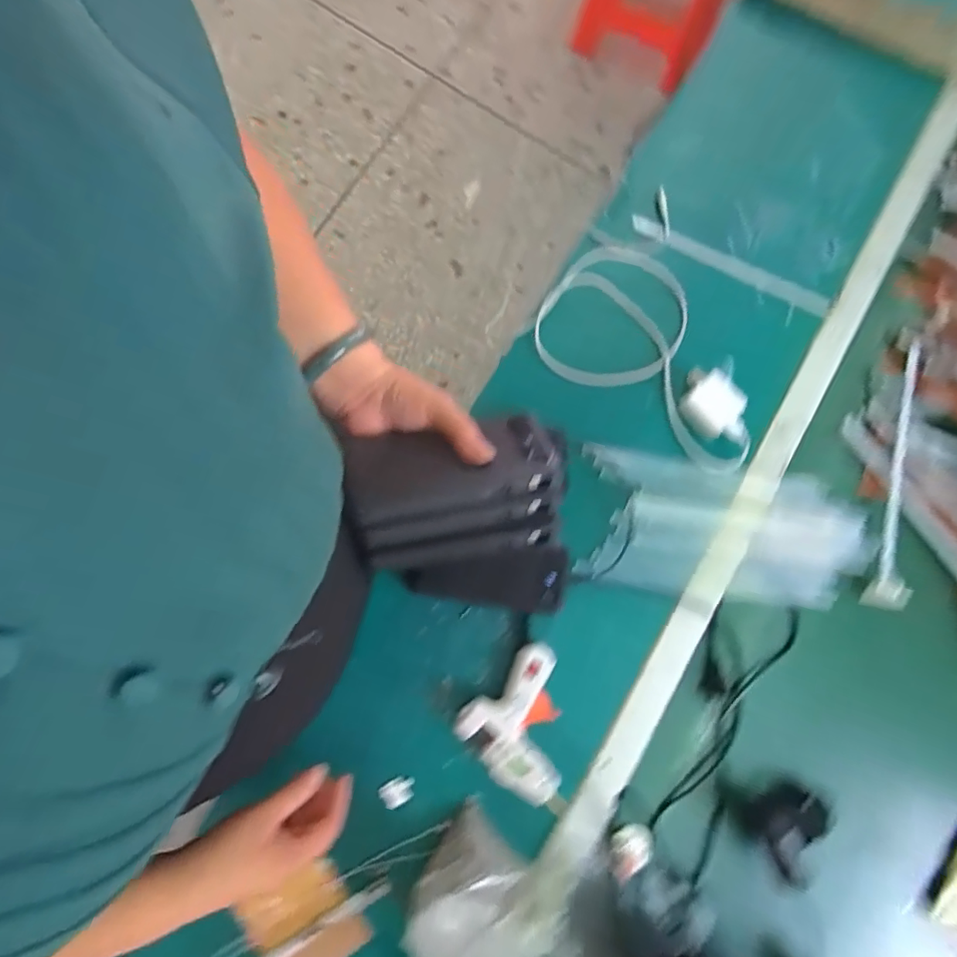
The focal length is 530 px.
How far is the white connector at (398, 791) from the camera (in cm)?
51.9
